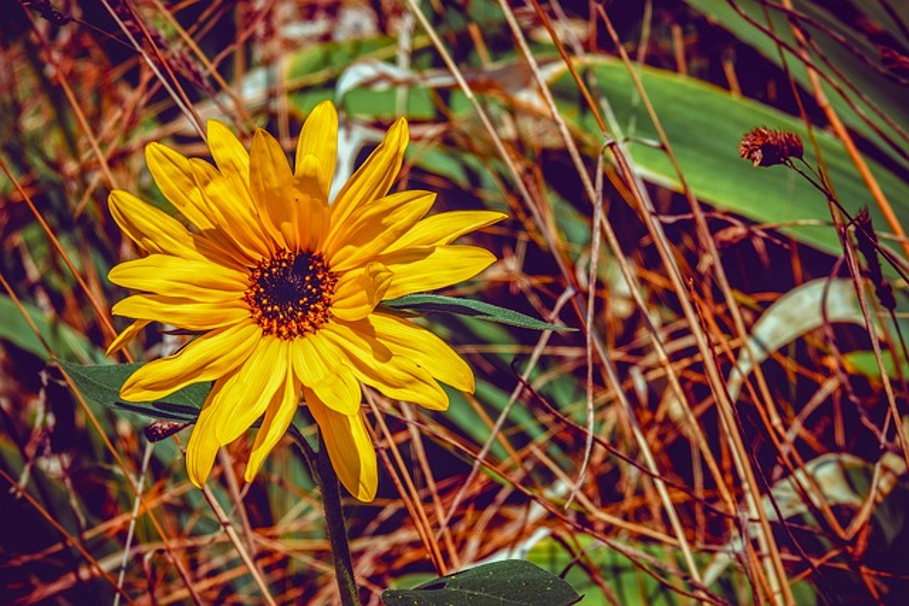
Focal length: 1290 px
Of the dried seed head and the yellow petal at <237, 405>, the bigger one in real life is the yellow petal.
The vector from the yellow flower at <291, 290> to the yellow petal at <237, 405> has a length of 0.032 m.
The estimated width of the sunlit petal at <347, 447> is 0.010 m.
